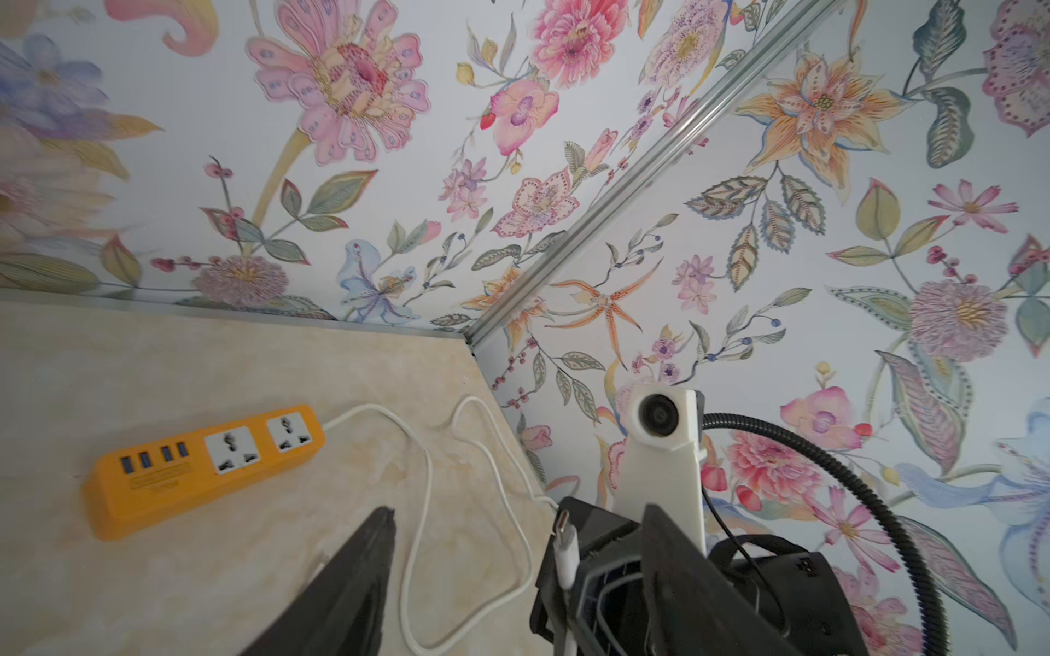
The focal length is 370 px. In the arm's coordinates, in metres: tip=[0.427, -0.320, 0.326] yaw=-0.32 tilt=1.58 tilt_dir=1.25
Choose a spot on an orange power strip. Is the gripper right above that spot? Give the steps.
Orange power strip: at (210, 466)
Spot straight below the gripper: below the picture
Error right in the picture ≈ -0.079 m
Error up in the picture ≈ 0.155 m
Picture right, in the arm's axes = (cos(yaw), sin(yaw)) = (cos(-0.32), sin(-0.32)) = (0.949, -0.315)
Picture up, in the arm's axes = (-sin(yaw), cos(yaw)) = (0.315, 0.949)
Move = error right · picture right + error up · picture up = -0.079 · (0.949, -0.315) + 0.155 · (0.315, 0.949) = (-0.026, 0.172) m
Target = tip + move = (0.427, -0.320) + (-0.026, 0.172) = (0.401, -0.148) m
Length of the move = √((-0.026)² + 0.172²) = 0.174 m
Lined up (within 0.02 m)? 0.174 ≥ 0.02, so no
